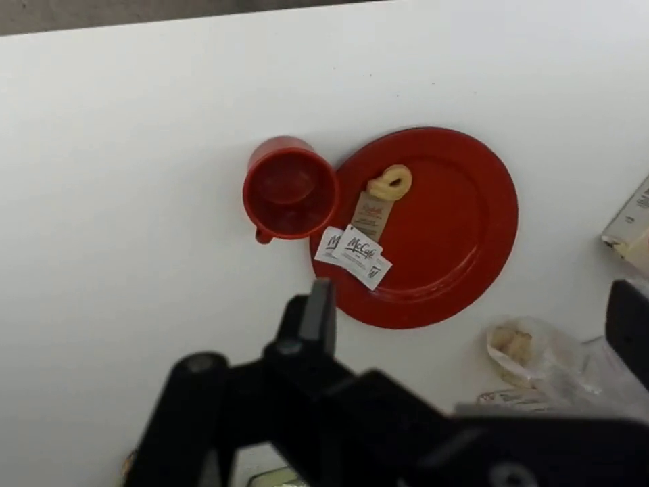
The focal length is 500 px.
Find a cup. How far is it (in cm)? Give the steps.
Position in the image: (292, 183)
Opposite edges: (282, 136), (297, 238)
Apparent span = √((297 - 282)² + (238 - 136)²) = 103 px
Physical span ≈ 10.4 cm
Distance from the camera = focal length × physical span / apparent span = 500 × 10.4 / 103 = 50.5 cm
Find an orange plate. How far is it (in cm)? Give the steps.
Position in the image: (448, 235)
Opposite edges: (392, 328), (446, 129)
Apparent span = √((446 - 392)² + (328 - 129)²) = 206 px
Physical span ≈ 25.3 cm
Distance from the camera = focal length × physical span / apparent span = 500 × 25.3 / 206 = 61.4 cm
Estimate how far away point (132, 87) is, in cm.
47.8
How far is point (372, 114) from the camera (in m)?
0.54
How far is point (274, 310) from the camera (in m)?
0.60
